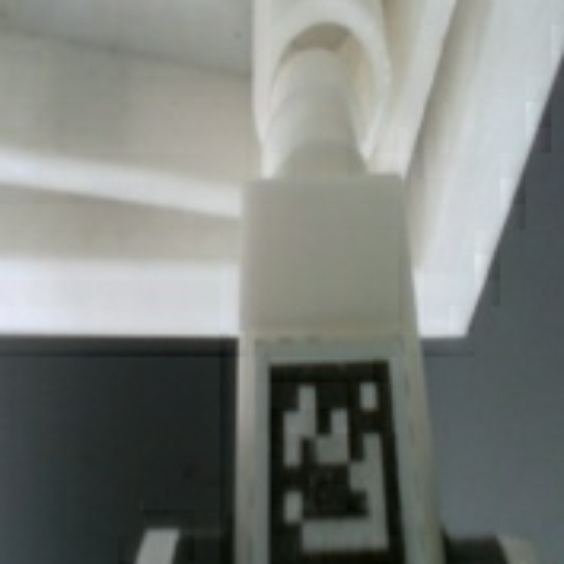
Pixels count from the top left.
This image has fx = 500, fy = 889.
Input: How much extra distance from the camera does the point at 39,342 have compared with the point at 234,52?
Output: 6.7cm
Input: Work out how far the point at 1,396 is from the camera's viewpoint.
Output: 22.9cm
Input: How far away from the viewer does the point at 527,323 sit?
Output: 21.8cm
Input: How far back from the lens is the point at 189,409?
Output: 24.0cm
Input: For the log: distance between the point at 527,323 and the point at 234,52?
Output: 14.9cm
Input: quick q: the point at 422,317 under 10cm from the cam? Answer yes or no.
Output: no
